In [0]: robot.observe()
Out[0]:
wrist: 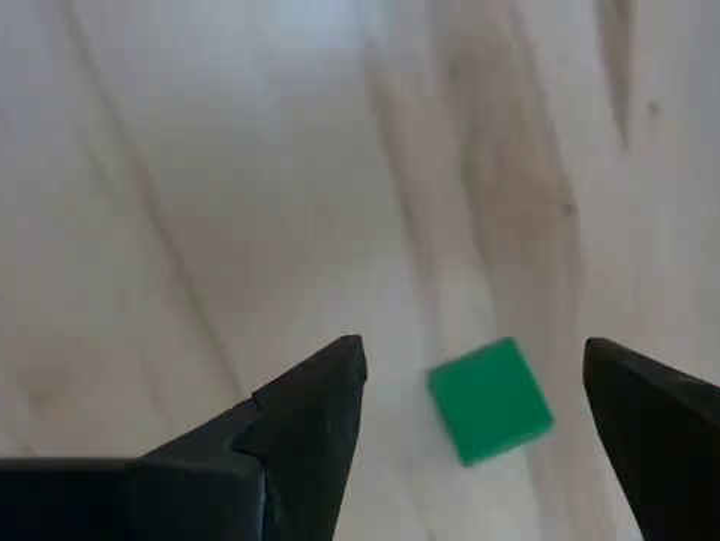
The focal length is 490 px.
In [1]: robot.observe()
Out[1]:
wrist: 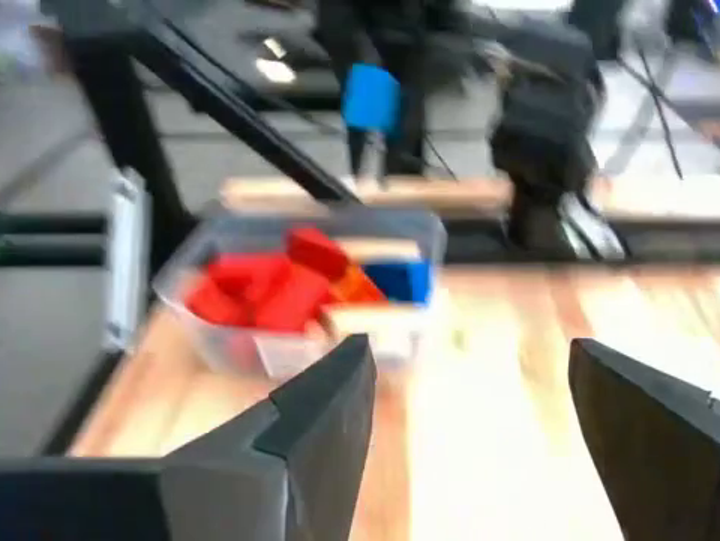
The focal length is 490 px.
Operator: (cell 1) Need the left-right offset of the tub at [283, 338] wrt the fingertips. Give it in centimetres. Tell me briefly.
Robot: 11.7 cm left to line up with the tub at [283, 338].
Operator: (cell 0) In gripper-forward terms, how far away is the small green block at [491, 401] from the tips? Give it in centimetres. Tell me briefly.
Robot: Around 3.5 cm to go.
